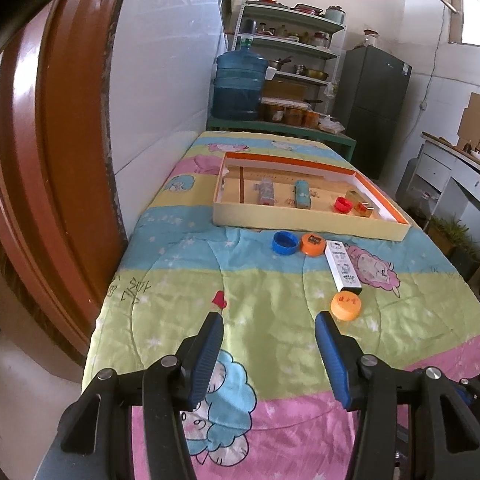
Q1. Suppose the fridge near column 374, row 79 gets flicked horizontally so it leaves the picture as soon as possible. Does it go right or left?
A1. Right.

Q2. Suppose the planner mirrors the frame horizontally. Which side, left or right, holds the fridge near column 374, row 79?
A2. Left.

